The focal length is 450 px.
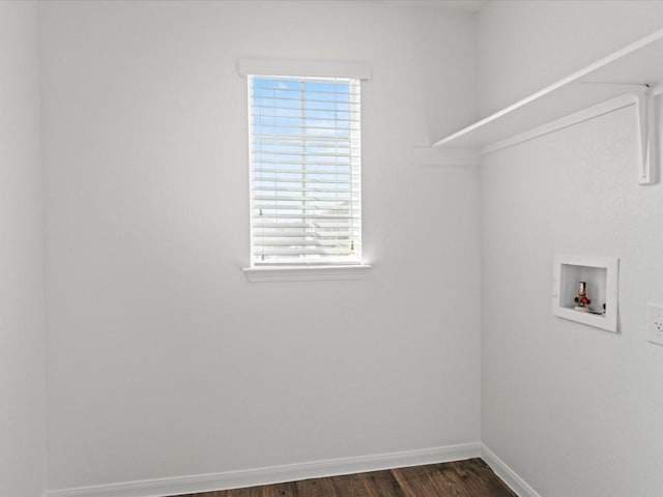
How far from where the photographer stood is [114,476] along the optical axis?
2.26 meters

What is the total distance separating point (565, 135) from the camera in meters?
1.90

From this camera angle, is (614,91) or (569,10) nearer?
(614,91)

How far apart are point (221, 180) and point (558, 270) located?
65.6 inches

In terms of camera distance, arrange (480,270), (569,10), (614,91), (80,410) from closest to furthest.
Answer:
1. (614,91)
2. (569,10)
3. (80,410)
4. (480,270)

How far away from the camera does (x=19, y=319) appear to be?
1951 millimetres

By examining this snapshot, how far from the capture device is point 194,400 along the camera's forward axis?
91.7 inches

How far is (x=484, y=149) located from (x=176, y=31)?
5.74ft

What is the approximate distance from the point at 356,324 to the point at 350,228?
54cm

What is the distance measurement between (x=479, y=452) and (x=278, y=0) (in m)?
2.77

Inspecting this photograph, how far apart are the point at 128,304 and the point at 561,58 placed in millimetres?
2306

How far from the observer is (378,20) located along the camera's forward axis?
97.4 inches

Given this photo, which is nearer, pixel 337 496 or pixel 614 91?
pixel 614 91

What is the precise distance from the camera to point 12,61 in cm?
192

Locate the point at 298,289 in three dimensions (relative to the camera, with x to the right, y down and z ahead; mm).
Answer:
(-176, 221, 2424)

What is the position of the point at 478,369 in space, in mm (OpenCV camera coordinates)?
(859, 707, 2631)

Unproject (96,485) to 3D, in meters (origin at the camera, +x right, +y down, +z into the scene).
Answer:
(-1.17, 1.18, 2.24)

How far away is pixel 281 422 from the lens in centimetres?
242

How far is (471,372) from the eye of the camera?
2.62 m

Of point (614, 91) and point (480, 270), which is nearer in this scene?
point (614, 91)

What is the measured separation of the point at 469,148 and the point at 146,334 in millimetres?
2029

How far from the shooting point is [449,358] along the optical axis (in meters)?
2.60

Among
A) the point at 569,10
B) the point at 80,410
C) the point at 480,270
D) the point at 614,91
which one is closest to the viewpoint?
the point at 614,91
